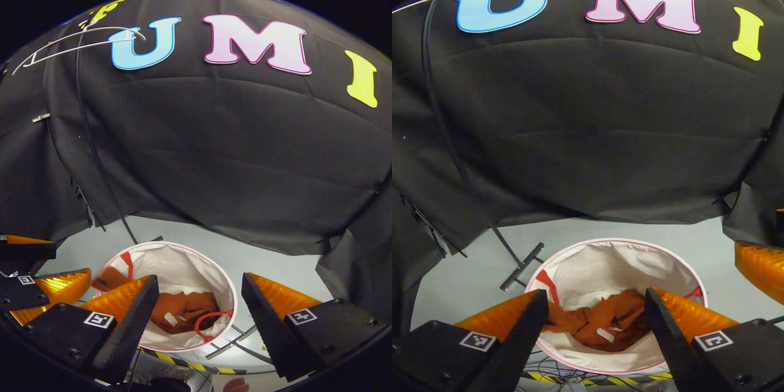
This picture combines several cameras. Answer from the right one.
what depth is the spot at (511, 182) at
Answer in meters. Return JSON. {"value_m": 0.754}
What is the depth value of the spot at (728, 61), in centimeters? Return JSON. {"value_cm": 41.6}
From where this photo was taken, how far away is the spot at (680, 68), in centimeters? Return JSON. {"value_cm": 45.6}
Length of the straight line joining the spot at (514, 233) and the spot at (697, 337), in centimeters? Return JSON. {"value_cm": 115.1}
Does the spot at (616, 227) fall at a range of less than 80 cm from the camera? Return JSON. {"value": false}
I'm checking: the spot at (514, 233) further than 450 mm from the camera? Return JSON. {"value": true}
